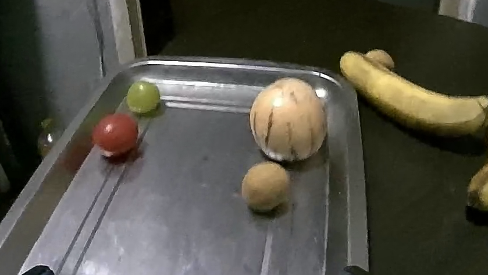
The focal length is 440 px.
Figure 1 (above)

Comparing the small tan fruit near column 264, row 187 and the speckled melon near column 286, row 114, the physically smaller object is the small tan fruit.
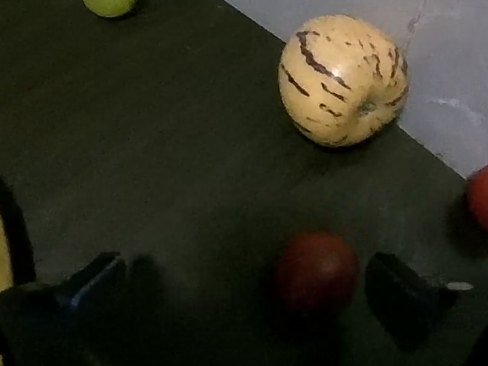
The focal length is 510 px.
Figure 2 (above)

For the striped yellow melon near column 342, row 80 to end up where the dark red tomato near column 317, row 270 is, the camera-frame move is 12 millimetres left, 64 millimetres down and 22 millimetres back.
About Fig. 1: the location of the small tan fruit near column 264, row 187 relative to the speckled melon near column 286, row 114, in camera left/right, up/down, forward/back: 17 millimetres left, 44 millimetres down and 19 millimetres back
